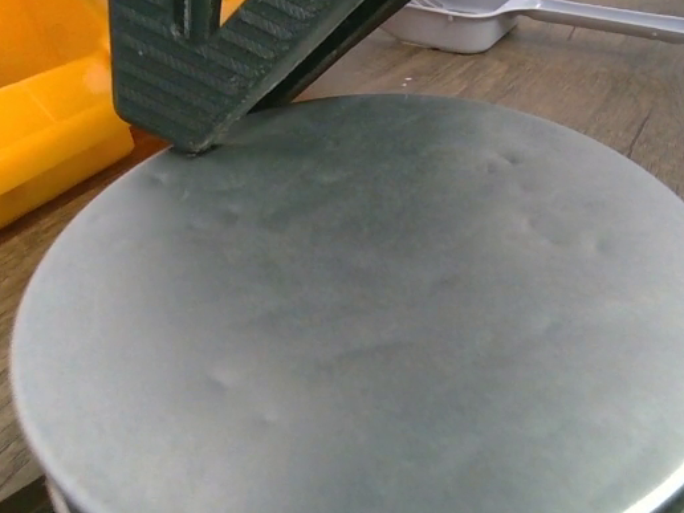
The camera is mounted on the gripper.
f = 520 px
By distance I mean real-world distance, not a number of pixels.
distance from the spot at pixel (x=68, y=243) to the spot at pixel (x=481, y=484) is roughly 5.5 centimetres
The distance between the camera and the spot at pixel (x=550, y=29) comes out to 31.9 centimetres.
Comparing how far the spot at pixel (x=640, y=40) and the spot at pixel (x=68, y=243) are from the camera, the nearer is the spot at pixel (x=68, y=243).
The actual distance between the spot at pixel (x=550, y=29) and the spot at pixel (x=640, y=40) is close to 5.4 centimetres.
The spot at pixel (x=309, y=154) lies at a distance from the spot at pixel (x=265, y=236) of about 2.0 centimetres.
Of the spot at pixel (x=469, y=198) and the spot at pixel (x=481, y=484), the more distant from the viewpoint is the spot at pixel (x=469, y=198).
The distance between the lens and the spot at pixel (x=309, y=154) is 7.8 centimetres.
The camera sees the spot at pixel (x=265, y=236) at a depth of 6.3 centimetres.
